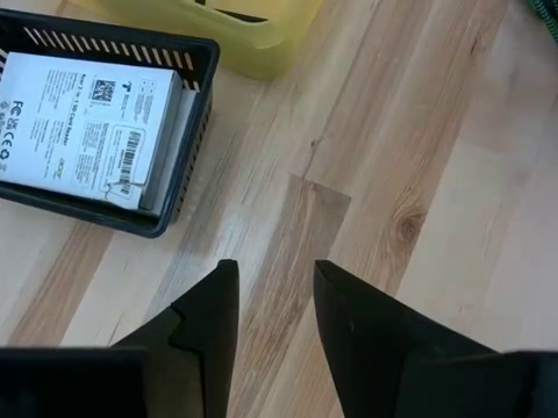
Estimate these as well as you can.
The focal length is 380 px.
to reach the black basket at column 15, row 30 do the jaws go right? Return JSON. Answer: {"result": false}
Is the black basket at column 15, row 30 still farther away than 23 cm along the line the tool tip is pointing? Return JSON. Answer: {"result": false}
